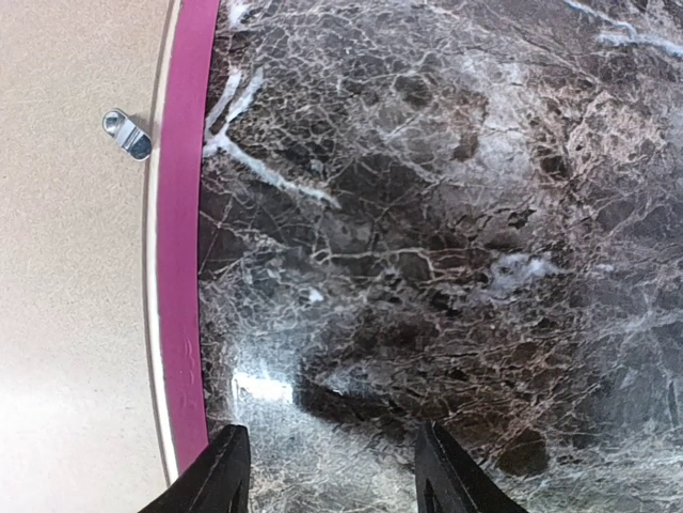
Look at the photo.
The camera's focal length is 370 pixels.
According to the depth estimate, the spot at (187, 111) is 10.4 cm from the camera.
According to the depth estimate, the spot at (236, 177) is 10.8 cm from the camera.
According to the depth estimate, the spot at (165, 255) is 10.3 cm from the camera.
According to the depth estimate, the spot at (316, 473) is 11.0 cm from the camera.
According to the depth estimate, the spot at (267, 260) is 10.7 cm from the camera.
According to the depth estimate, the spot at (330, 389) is 10.5 cm from the camera.
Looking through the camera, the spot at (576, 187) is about 7.6 cm away.
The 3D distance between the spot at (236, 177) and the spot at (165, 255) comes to 3.2 cm.
